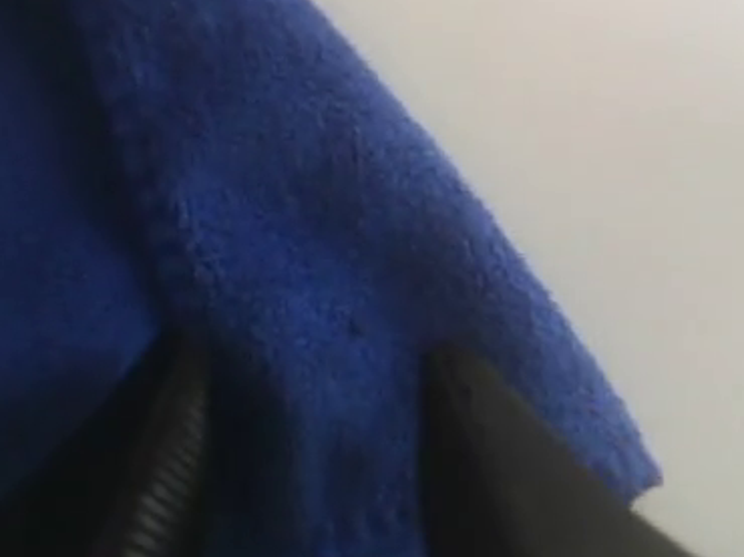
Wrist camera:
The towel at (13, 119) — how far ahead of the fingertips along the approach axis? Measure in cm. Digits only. 0.8
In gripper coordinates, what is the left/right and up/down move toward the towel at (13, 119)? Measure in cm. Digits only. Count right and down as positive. [-3.4, -3.5]
